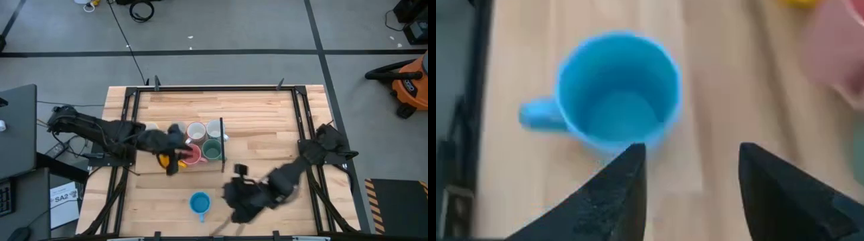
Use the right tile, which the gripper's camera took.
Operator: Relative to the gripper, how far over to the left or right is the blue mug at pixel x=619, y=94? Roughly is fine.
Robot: I'd say 5 cm left.
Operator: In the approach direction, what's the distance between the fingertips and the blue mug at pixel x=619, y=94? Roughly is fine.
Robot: Still 23 cm.
